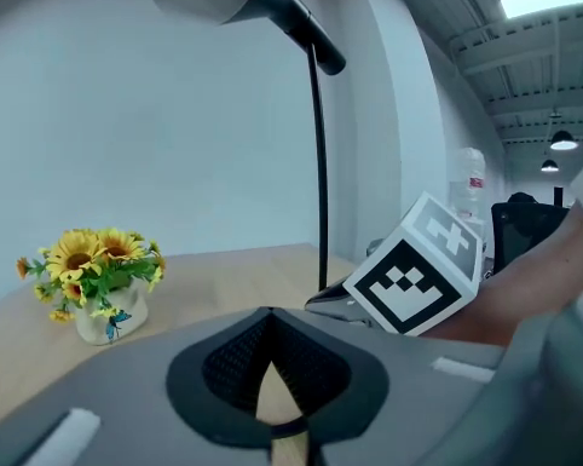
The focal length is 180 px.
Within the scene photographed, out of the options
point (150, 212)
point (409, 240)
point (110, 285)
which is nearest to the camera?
point (409, 240)

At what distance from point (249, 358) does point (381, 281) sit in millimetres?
93

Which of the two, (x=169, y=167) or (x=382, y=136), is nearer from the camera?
(x=169, y=167)

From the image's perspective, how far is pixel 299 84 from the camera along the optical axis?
68.7 cm

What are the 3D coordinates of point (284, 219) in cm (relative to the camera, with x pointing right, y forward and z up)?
(-2.8, 77.9, 5.7)

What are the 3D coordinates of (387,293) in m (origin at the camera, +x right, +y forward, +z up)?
(0.065, 0.115, -0.041)

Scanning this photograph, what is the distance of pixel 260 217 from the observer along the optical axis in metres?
0.731

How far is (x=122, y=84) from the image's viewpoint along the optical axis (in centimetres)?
38.6

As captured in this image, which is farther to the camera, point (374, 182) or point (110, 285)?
point (374, 182)

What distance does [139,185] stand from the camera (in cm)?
51.3

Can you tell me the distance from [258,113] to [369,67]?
0.640 metres

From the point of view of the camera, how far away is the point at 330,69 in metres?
0.232

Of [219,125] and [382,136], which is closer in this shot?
[219,125]

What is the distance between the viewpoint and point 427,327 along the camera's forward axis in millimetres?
100

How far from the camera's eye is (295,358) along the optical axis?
0.083 metres

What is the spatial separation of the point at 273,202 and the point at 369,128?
0.602 metres

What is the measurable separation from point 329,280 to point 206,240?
0.473m

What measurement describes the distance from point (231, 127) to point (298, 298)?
64.1cm

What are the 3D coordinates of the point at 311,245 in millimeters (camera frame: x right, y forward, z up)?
(86, 783, -52)

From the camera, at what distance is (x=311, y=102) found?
73.0cm

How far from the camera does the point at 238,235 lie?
2.314ft

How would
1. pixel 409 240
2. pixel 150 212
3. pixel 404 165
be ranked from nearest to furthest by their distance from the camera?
pixel 409 240
pixel 150 212
pixel 404 165

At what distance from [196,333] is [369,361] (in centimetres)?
7.3
